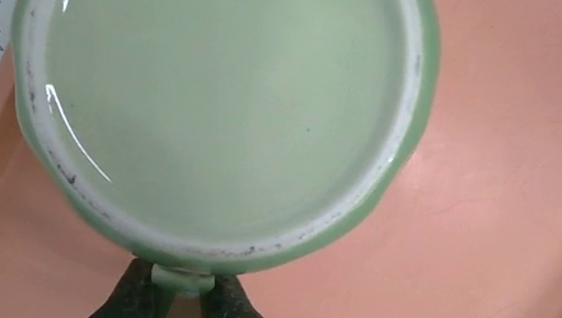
camera distance: the point at <385, 289> less than the point at <115, 6>?
=> No
Roughly how far is the point at <385, 289> from the point at <115, 6> in the actual scene, in centimeters?
=> 15.2 centimeters
Does the camera see the point at <266, 138> at a greater distance than the point at <504, 285>?
=> No
How far do you reckon the point at <477, 258> is from the point at <281, 311>, in centimeters?
=> 7.4 centimeters
